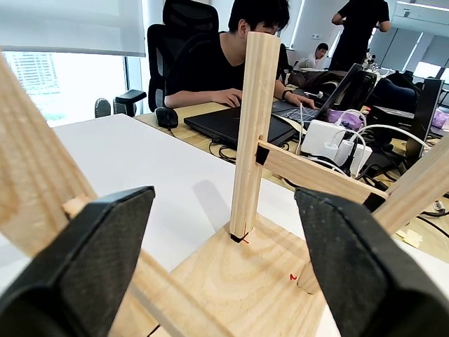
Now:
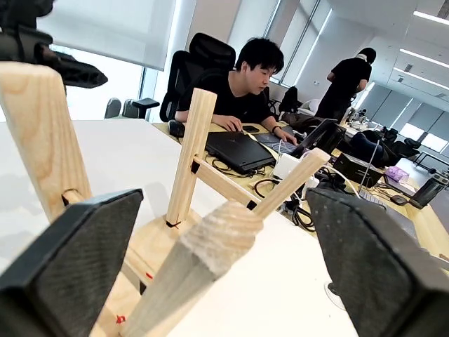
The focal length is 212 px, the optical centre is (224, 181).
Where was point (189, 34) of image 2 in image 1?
[164, 4]
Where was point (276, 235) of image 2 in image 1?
hidden
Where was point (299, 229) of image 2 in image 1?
hidden
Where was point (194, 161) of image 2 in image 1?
moved
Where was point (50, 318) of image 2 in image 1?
on the gripper
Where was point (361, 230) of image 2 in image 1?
on the gripper
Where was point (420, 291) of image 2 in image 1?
on the gripper
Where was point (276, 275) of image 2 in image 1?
hidden
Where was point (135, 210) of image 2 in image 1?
on the gripper
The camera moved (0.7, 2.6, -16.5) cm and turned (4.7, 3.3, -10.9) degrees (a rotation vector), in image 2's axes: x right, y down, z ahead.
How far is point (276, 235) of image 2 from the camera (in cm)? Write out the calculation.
Match in image 1: hidden, so can't triangulate
Depth by eye ≈ 47.2 cm
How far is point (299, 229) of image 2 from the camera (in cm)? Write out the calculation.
Match in image 1: hidden, so can't triangulate
Depth by eye ≈ 52.6 cm
